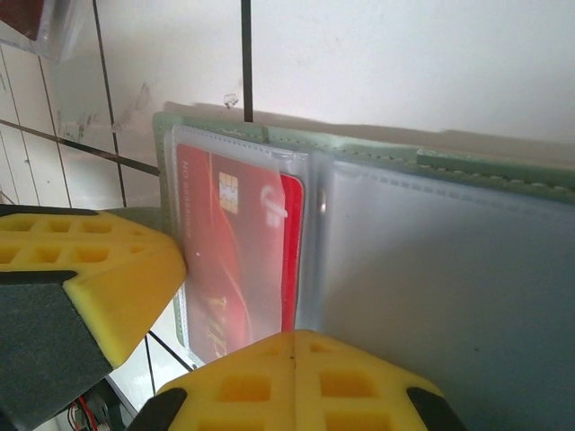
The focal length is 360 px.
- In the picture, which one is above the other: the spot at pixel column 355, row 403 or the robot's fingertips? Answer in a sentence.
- In the picture, the robot's fingertips are above the spot at pixel column 355, row 403.
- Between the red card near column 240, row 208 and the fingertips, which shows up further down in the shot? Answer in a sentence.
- The fingertips are further down in the shot.
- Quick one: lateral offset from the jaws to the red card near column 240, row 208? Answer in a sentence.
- To line the gripper up with the red card near column 240, row 208, it needs to move 16 mm left.
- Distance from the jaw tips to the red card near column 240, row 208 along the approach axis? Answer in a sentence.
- The forward offset of the red card near column 240, row 208 from the gripper's fingertips along the tool axis is 27 mm.
